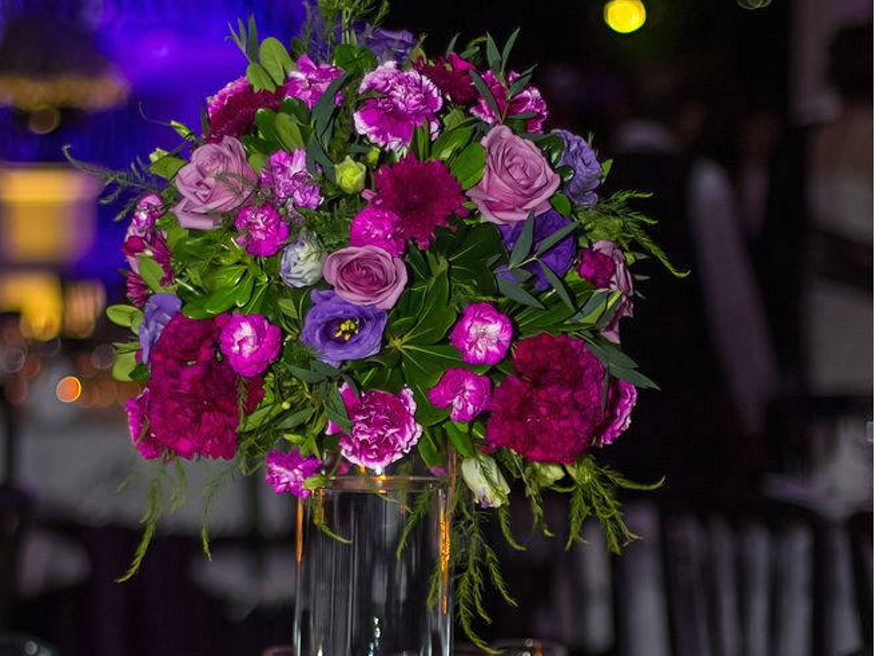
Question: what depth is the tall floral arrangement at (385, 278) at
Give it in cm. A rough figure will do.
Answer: around 191 centimetres

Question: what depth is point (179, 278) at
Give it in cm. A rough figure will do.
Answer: around 201 centimetres

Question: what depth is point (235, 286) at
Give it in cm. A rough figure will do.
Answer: around 196 centimetres

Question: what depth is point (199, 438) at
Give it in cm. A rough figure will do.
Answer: around 197 centimetres

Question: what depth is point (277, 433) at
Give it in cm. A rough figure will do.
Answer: around 203 centimetres

